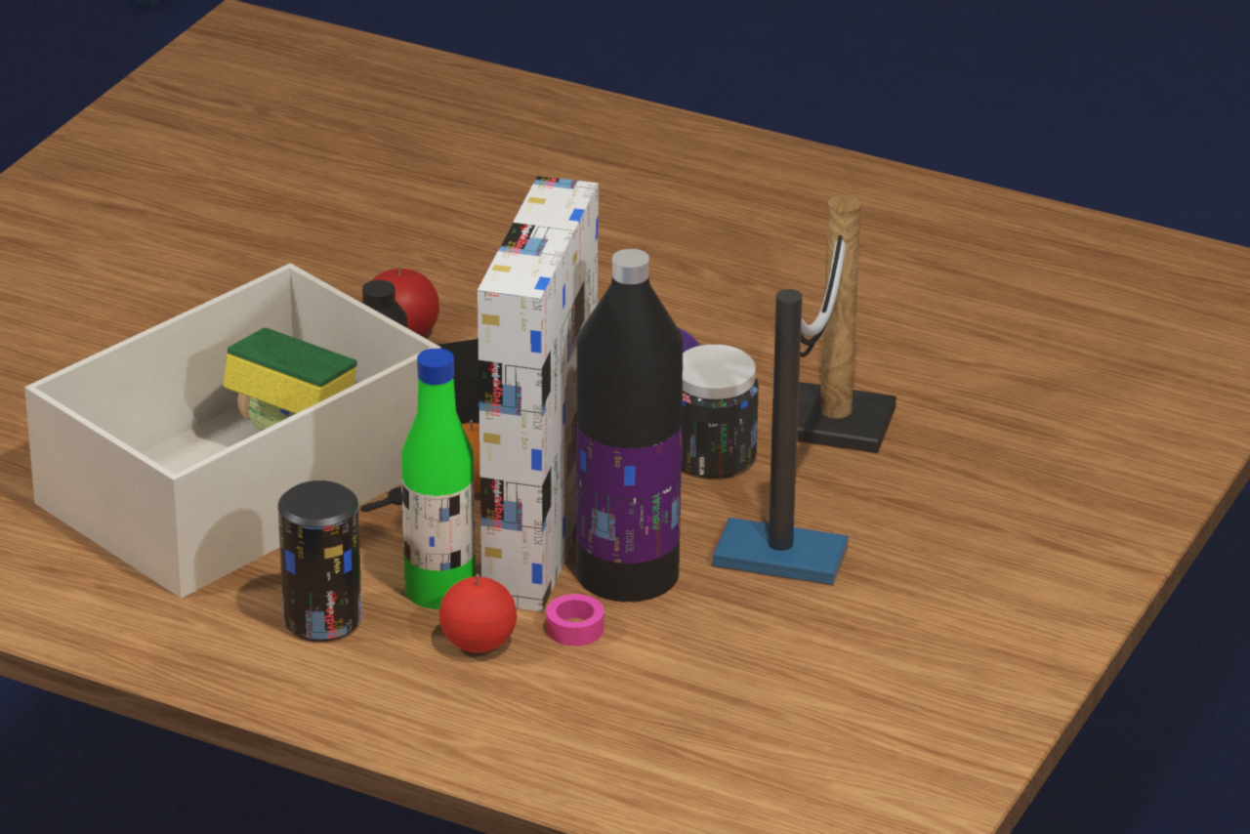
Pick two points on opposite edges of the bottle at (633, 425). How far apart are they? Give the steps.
Actual size: about 8.6 cm
Opposite edges: (576, 425), (681, 425)
Size in pixels = 681 - 576 = 105 px
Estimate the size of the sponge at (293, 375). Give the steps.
Actual size: about 10.6 cm
Opposite edges: (227, 351), (340, 392)
Size in pixels = sqrt((340 - 227)^2 + (392 - 351)^2) = 120 px
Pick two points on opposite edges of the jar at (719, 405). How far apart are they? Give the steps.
Actual size: about 11.6 cm
Opposite edges: (718, 477), (721, 345)
Size in pixels = sqrt((721 - 718)^2 + (477 - 345)^2) = 132 px
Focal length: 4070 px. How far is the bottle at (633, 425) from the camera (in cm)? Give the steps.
Depth = focal length * actual size / size in pixels = 4070 * 8.6 / 105 = 333.4 cm
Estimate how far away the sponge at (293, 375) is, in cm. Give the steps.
Depth = focal length * actual size / size in pixels = 4070 * 10.6 / 120 = 359.5 cm
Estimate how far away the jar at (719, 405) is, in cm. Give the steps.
Depth = focal length * actual size / size in pixels = 4070 * 11.6 / 132 = 357.7 cm
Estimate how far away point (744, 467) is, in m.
3.597
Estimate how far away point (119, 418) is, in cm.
358.0
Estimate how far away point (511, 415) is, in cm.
332.2
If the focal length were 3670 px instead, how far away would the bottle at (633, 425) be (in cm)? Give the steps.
Depth = focal length * actual size / size in pixels = 3670 * 8.6 / 105 = 300.6 cm
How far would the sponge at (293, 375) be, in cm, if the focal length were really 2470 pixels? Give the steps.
Depth = focal length * actual size / size in pixels = 2470 * 10.6 / 120 = 218.2 cm
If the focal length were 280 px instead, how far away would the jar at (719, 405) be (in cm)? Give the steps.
Depth = focal length * actual size / size in pixels = 280 * 11.6 / 132 = 24.6 cm
